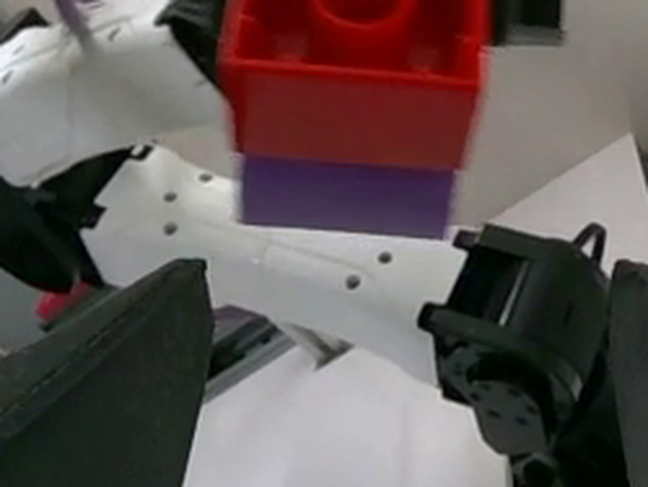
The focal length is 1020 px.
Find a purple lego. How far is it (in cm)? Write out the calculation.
Position in the image: (286, 190)
Edges: (242, 188), (449, 206)
Apparent size = sqrt((449 - 242)^2 + (206 - 188)^2) = 208 px
True size: about 3.0 cm
Distance from the camera = focal length * true size / apparent size = 1020 * 3.0 / 208 = 14.7 cm
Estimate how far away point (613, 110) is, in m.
0.754
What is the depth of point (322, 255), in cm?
48.7
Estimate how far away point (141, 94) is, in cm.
41.7
